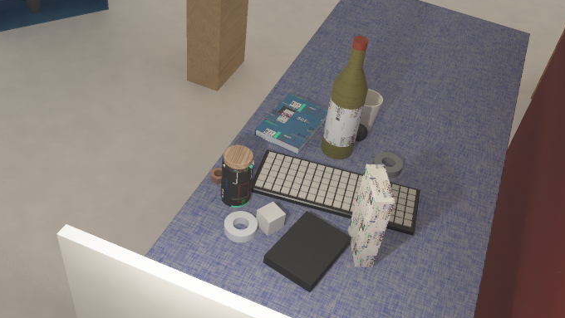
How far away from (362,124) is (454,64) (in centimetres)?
48.5

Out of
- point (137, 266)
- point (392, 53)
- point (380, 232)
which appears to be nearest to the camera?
point (137, 266)

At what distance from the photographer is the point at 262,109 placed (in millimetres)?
1485

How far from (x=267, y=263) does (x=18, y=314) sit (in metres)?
1.03

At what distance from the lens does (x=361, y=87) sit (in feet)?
4.11

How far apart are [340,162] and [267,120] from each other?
20.1 centimetres

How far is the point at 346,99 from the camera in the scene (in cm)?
126.0

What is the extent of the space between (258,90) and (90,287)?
1.89 m

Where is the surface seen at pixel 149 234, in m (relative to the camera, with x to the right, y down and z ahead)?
(-0.451, 0.258, 2.054)

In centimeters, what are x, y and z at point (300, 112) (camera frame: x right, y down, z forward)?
(4.4, -11.4, 145.9)

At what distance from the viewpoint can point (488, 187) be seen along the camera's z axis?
1364mm

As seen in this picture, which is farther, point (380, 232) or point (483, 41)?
point (483, 41)

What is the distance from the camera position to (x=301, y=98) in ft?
4.92

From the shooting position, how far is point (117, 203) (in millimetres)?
2141

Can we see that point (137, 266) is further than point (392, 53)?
No

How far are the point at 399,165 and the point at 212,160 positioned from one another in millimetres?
1126

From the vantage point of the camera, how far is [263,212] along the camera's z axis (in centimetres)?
118.4

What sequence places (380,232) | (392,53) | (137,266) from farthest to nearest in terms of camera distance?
(392,53) > (380,232) > (137,266)

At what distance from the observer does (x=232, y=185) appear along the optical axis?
3.903 ft

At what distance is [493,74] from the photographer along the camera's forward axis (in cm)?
171.4

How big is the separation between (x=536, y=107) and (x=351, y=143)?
87.6 cm

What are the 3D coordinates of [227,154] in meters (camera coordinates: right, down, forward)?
(-0.108, -0.008, 1.168)
